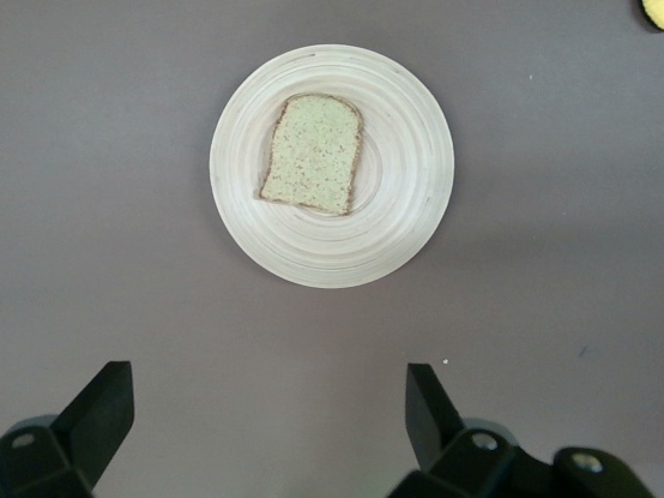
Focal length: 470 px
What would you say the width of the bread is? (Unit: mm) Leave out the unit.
114

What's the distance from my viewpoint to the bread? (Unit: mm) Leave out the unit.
586

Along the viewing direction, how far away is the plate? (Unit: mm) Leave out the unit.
603

